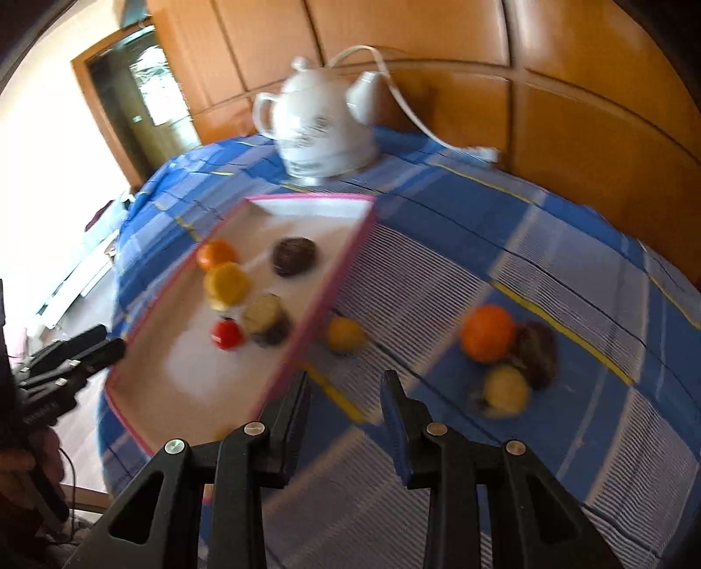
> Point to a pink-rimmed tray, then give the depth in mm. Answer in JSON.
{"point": [338, 280], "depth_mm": 215}
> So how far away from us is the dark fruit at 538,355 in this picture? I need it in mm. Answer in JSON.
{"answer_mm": 128}
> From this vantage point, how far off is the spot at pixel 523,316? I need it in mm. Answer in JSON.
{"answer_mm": 182}
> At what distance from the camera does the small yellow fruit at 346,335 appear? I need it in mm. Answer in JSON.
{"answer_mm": 182}
